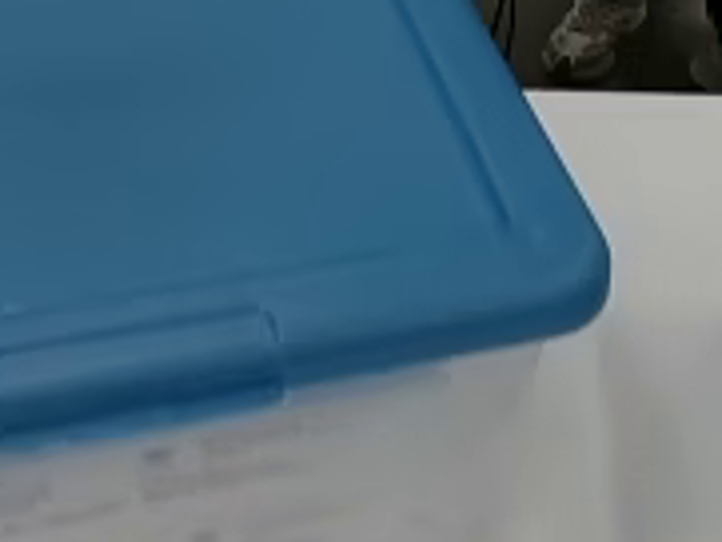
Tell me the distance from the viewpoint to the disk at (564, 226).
not in this picture
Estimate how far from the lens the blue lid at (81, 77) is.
442 millimeters
